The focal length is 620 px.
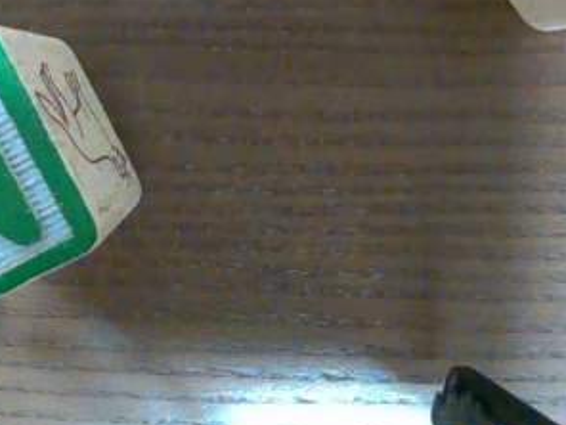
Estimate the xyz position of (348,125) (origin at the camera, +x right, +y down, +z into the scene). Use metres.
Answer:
(0.010, -0.014, 0.099)

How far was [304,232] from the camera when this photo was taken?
10.3 centimetres

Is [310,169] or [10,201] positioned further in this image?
[310,169]

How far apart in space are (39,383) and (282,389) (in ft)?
0.140

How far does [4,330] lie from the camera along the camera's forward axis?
10.4 cm

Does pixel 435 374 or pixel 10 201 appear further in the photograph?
pixel 435 374

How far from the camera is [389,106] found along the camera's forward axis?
99 millimetres

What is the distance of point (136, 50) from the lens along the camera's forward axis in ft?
0.313

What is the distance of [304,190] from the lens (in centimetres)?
10.1

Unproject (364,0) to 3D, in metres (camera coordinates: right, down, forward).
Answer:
(0.012, -0.032, 0.096)

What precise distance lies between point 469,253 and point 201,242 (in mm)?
43

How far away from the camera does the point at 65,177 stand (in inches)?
2.65

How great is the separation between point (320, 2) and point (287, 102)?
0.016 meters

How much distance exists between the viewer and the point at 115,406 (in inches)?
4.24

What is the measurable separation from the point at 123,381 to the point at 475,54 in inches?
3.10

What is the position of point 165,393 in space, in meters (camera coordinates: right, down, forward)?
(-0.021, 0.031, 0.107)

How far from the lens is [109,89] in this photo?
97mm

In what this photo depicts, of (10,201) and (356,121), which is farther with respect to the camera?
(356,121)

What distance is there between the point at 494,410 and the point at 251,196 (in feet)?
0.150

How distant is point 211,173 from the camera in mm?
100
